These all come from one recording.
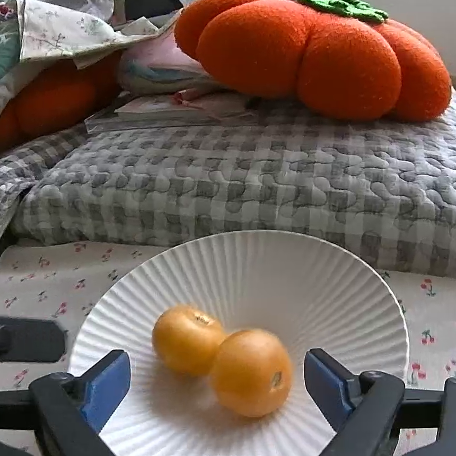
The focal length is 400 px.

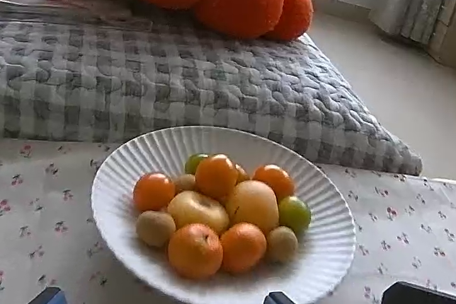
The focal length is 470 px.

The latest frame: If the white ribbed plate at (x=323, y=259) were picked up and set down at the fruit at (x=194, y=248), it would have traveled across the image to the left.
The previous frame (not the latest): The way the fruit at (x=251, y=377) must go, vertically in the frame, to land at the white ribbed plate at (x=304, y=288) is up.
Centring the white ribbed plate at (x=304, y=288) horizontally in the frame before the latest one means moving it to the left.
